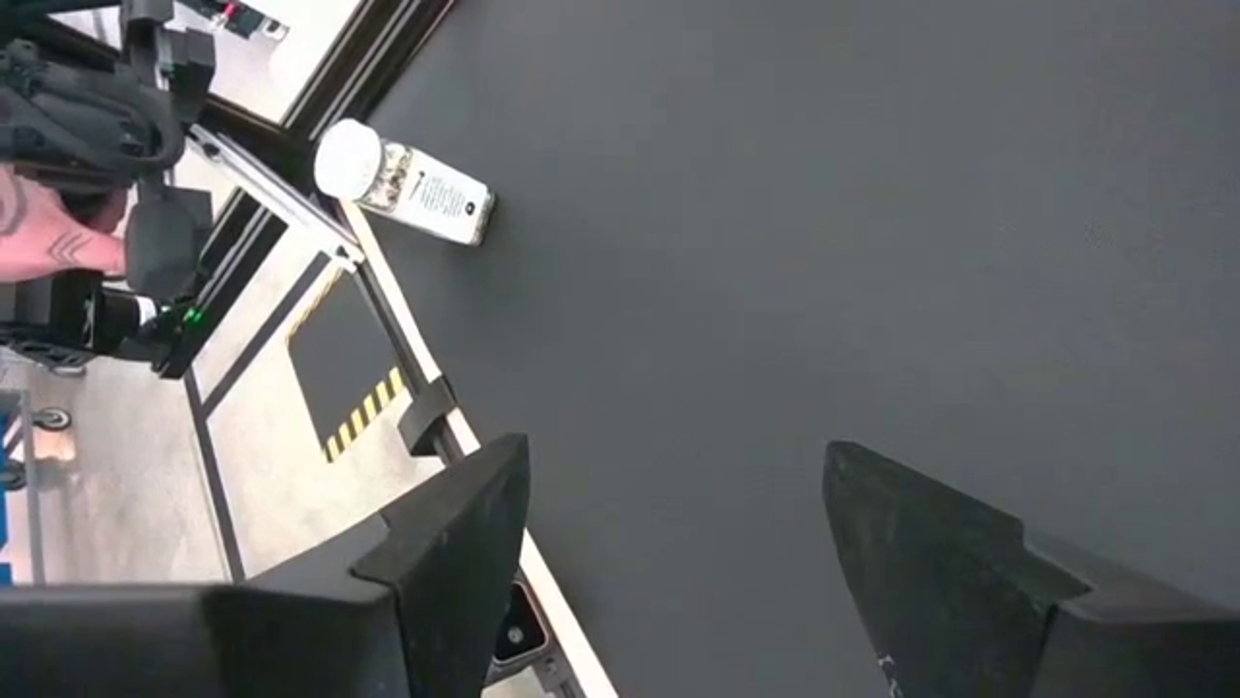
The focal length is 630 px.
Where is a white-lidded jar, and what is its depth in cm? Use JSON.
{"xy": [376, 173], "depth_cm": 35.8}
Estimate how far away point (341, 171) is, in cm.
36.0
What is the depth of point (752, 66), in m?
0.348
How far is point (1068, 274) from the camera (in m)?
0.259
